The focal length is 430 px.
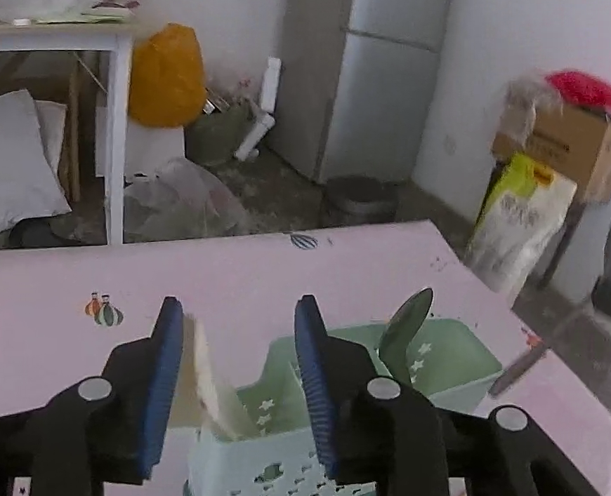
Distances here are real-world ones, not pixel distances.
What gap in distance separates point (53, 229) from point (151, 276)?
1.05 meters

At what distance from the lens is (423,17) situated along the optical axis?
1781 mm

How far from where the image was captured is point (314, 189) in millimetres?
1995

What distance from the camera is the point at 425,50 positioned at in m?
1.88

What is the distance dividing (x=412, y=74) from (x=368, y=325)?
1.94m

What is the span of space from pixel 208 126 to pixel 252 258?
1.44m

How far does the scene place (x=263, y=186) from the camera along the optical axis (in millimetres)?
1930

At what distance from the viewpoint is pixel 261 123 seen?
2.10m

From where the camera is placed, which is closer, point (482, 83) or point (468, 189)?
point (482, 83)

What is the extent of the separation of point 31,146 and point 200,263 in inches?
42.30

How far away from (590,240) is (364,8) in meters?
1.34

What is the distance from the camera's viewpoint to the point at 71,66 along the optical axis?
144.7cm

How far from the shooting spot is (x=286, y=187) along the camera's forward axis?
1.96 meters

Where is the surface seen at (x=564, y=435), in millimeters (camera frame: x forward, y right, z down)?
(376, 288, 207)

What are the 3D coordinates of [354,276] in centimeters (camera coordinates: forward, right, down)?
(57.1, 6.5, 3.8)

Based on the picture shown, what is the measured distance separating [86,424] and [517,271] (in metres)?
1.40

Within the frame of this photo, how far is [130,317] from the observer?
41.3 cm

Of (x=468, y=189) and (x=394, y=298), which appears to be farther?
(x=468, y=189)

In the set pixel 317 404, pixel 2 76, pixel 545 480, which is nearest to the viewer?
pixel 545 480

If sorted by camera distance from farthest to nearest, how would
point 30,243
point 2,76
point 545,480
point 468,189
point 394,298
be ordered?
point 468,189 → point 2,76 → point 30,243 → point 394,298 → point 545,480

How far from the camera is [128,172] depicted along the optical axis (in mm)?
1632

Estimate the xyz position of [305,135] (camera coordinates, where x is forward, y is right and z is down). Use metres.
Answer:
(2.018, 0.008, -0.538)

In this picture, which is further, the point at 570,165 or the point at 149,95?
the point at 149,95
